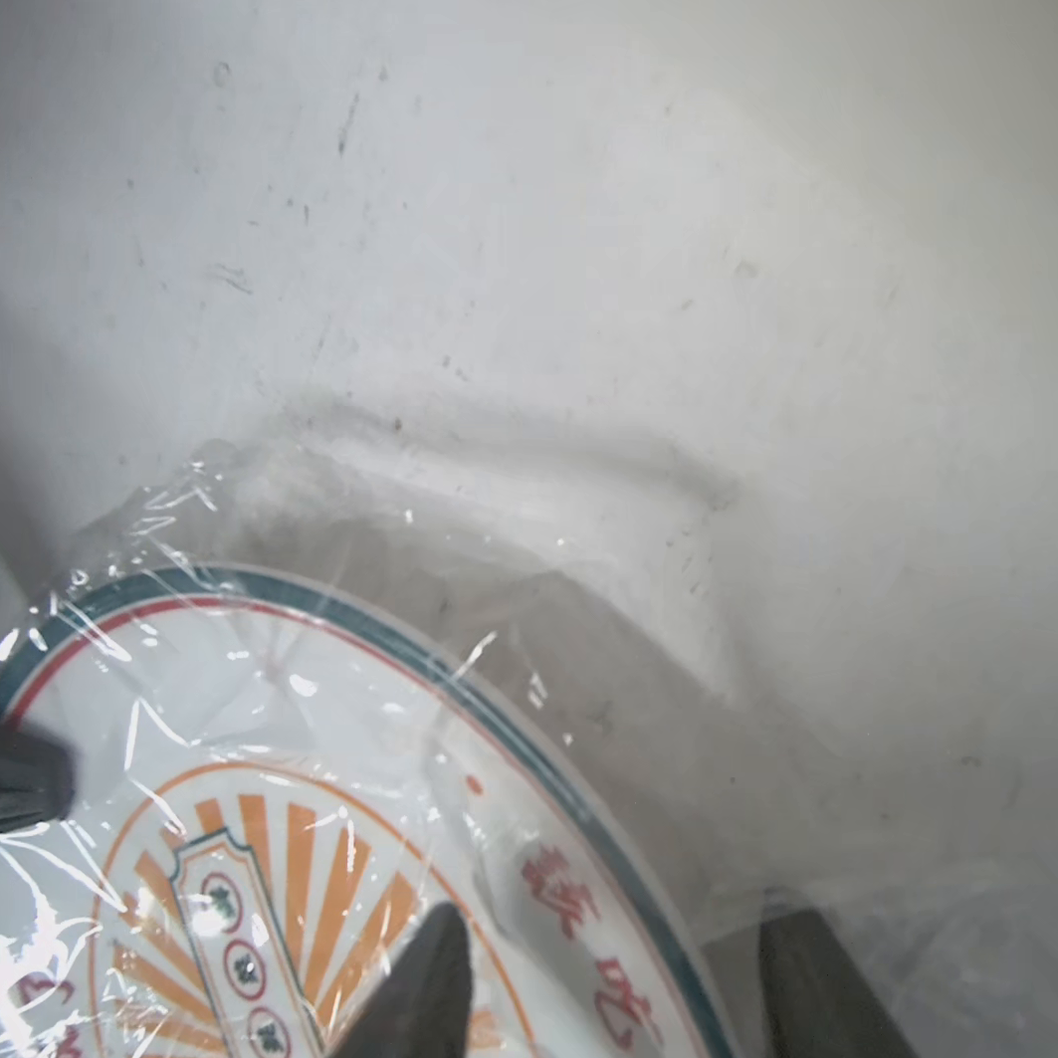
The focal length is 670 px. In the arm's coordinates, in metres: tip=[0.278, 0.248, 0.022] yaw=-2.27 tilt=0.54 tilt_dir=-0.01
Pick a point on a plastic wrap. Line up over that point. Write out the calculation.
Plastic wrap: at (291, 508)
Going straight down, the gripper lands at: (546, 902)
Offset right in the image ≈ -0.054 m
Offset up in the image ≈ 0.052 m
Image right, in the arm's axes = (cos(yaw), sin(yaw)) = (cos(-2.27), sin(-2.27)) = (-0.644, -0.765)
Image up, in the arm's axes = (-sin(yaw), cos(yaw)) = (0.765, -0.644)
Move = offset right × image right + offset up × image up = -0.054 × (-0.644, -0.765) + 0.052 × (0.765, -0.644) = (0.075, 0.008) m
Target = tip + move = (0.278, 0.248) + (0.075, 0.008) = (0.353, 0.256) m
Distance to move = √(0.075² + 0.008²) = 0.075 m
Already lined up (within 0.02 m)? 0.075 ≥ 0.02, so no
